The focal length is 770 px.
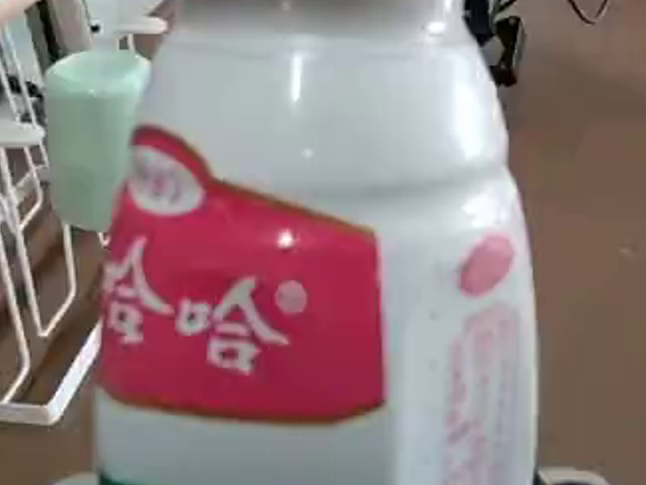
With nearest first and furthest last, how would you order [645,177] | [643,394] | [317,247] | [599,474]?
[317,247] → [599,474] → [643,394] → [645,177]

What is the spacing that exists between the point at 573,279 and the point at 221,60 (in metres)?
0.46

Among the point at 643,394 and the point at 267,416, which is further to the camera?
the point at 643,394

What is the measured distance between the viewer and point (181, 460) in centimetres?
8.8

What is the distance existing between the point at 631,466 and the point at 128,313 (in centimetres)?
36.9

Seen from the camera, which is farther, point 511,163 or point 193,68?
point 511,163

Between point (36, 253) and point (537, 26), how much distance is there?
0.59 m

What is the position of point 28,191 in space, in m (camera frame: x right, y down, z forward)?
(-0.224, -0.040, 0.615)

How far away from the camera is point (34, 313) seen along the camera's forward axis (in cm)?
47.3

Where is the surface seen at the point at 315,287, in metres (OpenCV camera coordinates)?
(-0.001, 0.004, 0.080)

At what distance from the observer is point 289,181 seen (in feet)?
0.26

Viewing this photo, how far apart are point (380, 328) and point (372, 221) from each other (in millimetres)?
11

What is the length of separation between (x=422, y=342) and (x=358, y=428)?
0.01 metres

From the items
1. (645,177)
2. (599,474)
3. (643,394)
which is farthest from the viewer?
(645,177)

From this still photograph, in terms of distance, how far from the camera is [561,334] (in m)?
0.47

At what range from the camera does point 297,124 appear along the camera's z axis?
0.08 meters

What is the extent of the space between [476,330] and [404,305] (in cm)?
1.1

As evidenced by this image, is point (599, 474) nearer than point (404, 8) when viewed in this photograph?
No

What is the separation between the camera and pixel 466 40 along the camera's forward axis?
88mm

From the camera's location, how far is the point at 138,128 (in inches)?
3.48

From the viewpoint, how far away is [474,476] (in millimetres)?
94

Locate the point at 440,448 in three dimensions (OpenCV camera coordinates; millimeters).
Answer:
(14, 23, 90)

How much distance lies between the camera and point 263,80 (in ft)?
0.26
